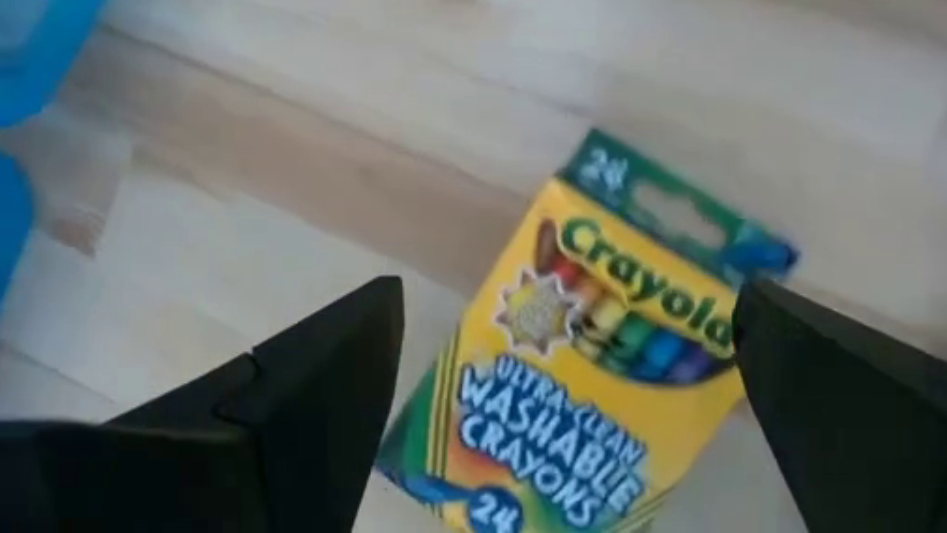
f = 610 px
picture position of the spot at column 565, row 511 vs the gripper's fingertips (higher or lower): lower
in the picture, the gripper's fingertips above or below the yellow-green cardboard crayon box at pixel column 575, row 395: above
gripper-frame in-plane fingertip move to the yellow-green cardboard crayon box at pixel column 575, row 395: right: 0.6 cm and down: 5.0 cm
